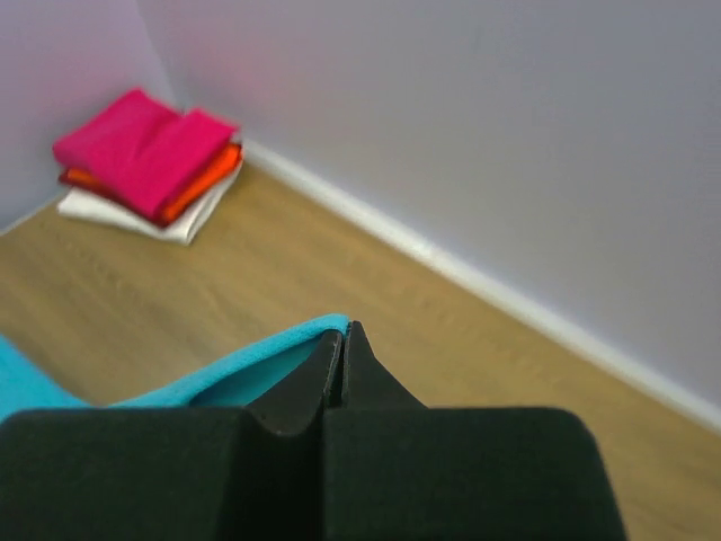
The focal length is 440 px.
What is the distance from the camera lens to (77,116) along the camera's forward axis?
79.0 centimetres

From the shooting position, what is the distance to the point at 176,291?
0.662 m

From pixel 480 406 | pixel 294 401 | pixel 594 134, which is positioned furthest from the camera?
pixel 480 406

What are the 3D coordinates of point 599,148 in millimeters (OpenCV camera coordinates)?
(225, -119, 418)

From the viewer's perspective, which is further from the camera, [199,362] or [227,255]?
[227,255]

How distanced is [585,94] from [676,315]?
0.271 meters

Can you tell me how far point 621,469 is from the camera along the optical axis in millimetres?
506

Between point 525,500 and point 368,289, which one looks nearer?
point 525,500

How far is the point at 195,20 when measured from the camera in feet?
2.301

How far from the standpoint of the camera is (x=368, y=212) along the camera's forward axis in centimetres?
73.1

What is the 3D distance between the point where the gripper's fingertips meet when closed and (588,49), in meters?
0.359

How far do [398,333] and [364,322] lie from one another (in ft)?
0.163

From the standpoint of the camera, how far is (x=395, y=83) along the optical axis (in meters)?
0.526

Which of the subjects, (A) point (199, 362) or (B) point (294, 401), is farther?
(A) point (199, 362)

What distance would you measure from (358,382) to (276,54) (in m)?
0.644

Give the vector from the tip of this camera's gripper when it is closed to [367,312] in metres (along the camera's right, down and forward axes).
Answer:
(0.012, 0.037, 0.484)

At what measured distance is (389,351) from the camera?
59.9 centimetres

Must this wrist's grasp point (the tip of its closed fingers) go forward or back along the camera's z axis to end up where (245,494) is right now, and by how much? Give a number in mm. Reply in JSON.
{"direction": "back", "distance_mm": 109}

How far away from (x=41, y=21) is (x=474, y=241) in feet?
2.448

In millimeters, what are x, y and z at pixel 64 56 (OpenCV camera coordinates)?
(-498, -360, 728)

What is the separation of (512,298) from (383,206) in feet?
0.790

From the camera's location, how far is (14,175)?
756 mm

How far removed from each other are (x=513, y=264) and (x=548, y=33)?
0.300 meters

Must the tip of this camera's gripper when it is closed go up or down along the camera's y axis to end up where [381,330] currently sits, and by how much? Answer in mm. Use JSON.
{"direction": "down", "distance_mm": 61}

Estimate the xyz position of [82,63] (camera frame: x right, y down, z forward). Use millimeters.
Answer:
(-485, -361, 754)

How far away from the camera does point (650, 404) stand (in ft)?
1.797

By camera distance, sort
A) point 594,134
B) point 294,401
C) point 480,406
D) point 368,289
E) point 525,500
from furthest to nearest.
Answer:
1. point 368,289
2. point 480,406
3. point 594,134
4. point 294,401
5. point 525,500
